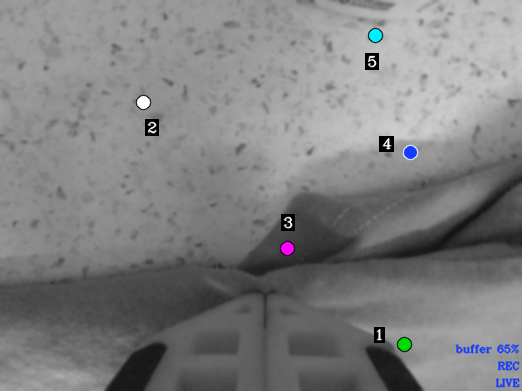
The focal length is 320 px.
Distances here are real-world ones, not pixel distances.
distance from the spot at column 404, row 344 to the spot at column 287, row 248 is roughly 5.0 cm
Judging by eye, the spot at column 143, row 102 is 10.1 cm from the camera.
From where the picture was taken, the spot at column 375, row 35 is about 10.9 cm away.
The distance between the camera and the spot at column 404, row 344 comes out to 10.4 cm.
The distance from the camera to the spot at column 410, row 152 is 11.2 cm.
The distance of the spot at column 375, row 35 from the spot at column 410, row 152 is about 4.2 cm.
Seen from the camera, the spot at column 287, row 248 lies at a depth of 10.6 cm.
